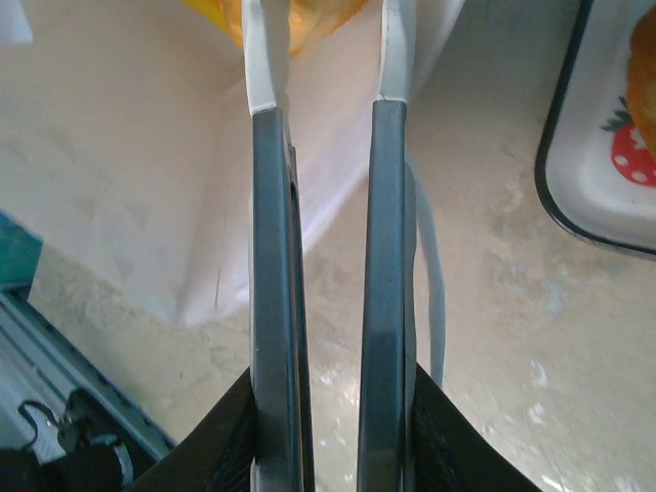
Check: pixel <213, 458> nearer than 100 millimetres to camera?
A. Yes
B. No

A

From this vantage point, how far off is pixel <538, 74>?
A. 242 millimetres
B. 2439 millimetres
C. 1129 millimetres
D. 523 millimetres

A

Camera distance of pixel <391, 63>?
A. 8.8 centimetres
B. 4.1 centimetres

A

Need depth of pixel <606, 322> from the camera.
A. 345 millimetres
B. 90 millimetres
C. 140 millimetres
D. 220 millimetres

D

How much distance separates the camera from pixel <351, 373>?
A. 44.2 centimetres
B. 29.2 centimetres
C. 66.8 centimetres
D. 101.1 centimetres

B

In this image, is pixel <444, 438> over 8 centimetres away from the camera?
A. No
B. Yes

A

